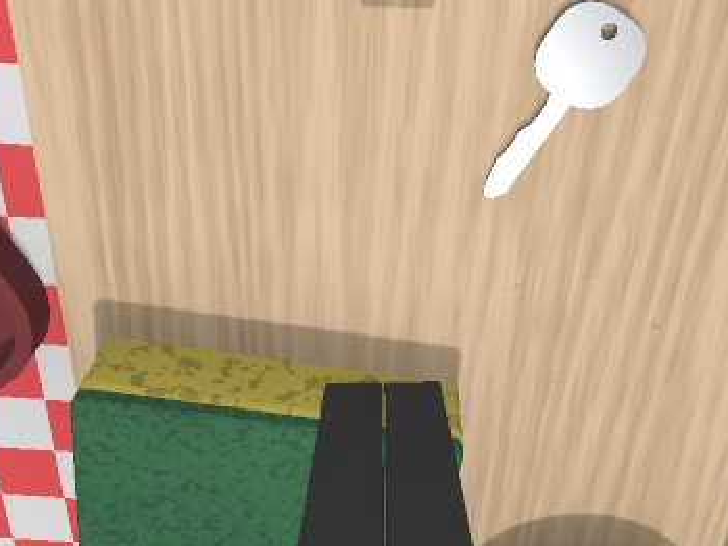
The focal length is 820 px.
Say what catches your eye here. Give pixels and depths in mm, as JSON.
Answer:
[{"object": "sponge", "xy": [203, 463], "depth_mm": 225}, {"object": "key", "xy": [572, 78], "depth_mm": 194}]

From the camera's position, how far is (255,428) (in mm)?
218

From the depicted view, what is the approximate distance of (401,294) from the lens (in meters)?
0.230

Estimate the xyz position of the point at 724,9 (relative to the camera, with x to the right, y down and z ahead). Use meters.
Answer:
(0.083, -0.061, 0.187)

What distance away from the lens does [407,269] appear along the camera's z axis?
226 millimetres

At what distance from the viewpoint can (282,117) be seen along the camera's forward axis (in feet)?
0.676

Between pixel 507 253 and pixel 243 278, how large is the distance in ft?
0.242

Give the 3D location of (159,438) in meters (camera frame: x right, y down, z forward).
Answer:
(-0.055, 0.045, 0.221)

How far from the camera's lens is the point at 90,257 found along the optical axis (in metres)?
0.230

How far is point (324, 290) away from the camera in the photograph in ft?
0.758

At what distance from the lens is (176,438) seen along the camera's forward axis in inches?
8.70

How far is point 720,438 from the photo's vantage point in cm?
25.0
